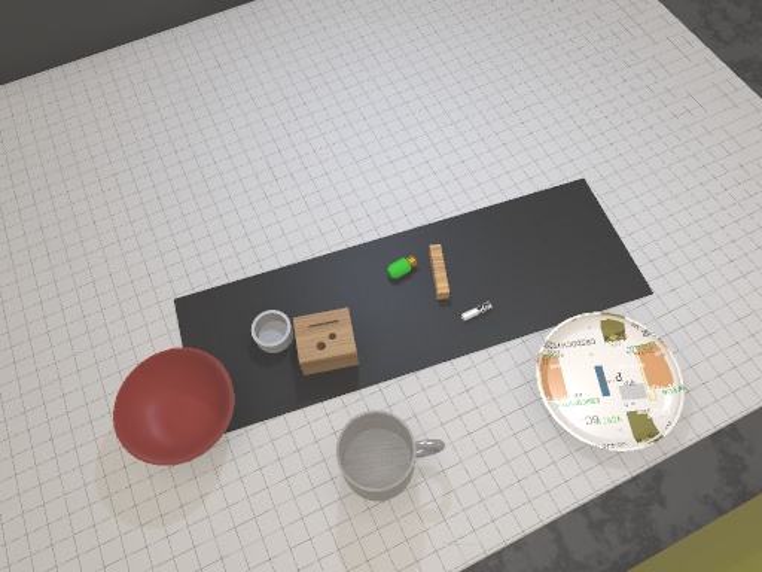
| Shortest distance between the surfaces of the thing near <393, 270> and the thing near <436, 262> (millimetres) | 21 millimetres |
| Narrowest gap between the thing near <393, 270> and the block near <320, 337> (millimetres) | 86 millimetres |
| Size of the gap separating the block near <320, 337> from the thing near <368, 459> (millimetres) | 87 millimetres |
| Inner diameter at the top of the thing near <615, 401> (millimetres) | 180 millimetres |
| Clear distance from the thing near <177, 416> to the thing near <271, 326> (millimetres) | 58 millimetres |
